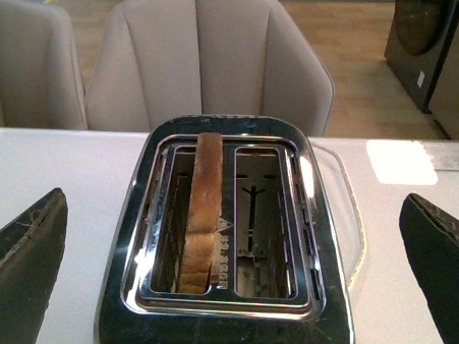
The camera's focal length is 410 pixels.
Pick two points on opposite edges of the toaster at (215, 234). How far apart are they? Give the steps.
True size: about 15.3 cm
Edges: (115, 234), (335, 234)
Size in the image = 335 - 115 = 220 px
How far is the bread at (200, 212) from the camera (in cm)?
26.9
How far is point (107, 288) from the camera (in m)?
0.248
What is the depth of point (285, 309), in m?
0.232
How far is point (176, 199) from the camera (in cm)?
33.8
